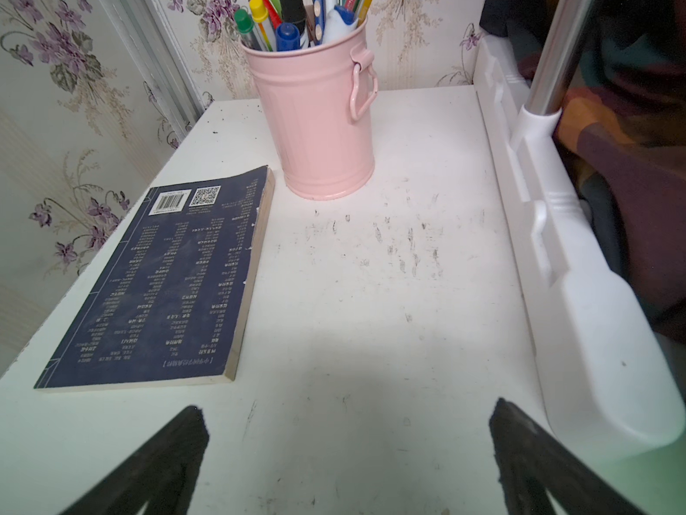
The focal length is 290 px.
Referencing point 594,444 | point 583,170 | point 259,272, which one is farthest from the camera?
point 259,272

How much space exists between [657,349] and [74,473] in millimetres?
286

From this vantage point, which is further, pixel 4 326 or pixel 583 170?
pixel 4 326

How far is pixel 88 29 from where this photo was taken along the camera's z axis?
326mm

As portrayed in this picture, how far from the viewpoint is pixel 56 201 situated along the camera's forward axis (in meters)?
0.301

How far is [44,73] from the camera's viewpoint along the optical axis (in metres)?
0.291

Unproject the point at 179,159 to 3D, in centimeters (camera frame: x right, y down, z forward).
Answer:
(-18.7, -10.5, 34.0)

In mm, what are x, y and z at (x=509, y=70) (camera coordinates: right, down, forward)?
(155, -163, 267)

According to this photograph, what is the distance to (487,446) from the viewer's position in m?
0.143

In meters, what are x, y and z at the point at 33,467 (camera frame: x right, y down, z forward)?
(-0.172, 0.109, 0.169)

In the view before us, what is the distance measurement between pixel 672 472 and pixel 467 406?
0.280ft

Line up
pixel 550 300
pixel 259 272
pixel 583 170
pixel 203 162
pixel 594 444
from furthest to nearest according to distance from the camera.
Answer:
pixel 203 162 → pixel 259 272 → pixel 583 170 → pixel 550 300 → pixel 594 444

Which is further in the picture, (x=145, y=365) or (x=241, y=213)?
(x=241, y=213)

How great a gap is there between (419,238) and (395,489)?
148mm

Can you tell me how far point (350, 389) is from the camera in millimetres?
169

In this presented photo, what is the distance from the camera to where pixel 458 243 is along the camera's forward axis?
0.710ft

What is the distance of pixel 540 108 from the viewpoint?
7.67 inches

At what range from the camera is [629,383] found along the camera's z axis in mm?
112

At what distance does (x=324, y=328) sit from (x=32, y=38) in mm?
378

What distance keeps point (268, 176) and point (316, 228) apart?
73 mm

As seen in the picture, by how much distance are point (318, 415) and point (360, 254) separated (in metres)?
0.107

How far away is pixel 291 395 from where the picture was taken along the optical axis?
0.565 feet

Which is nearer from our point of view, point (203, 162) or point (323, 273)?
point (323, 273)
